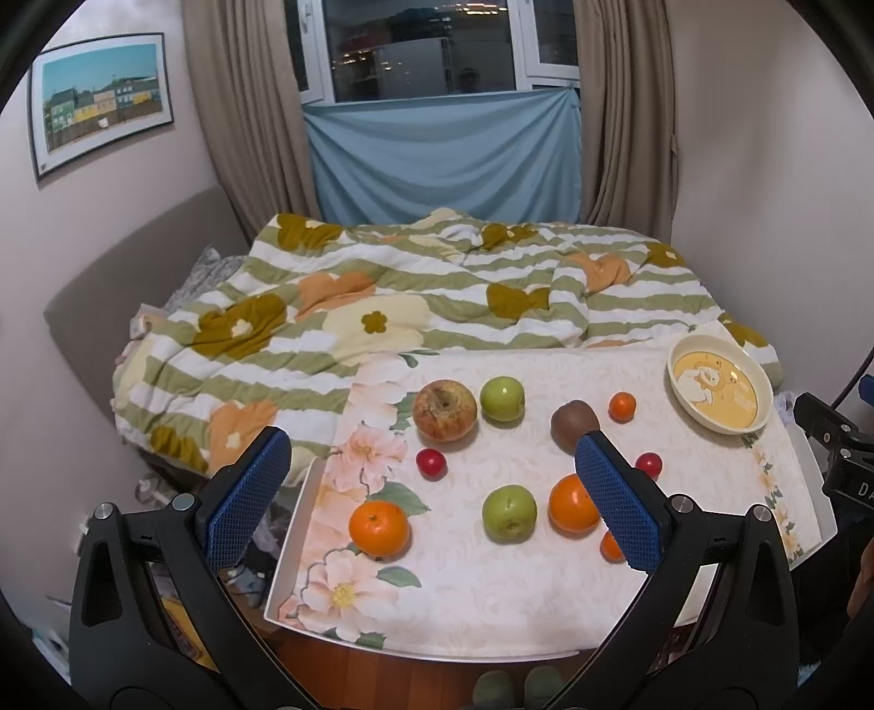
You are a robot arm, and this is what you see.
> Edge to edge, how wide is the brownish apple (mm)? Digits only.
71
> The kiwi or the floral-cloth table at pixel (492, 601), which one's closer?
floral-cloth table
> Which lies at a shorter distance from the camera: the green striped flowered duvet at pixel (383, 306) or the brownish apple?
brownish apple
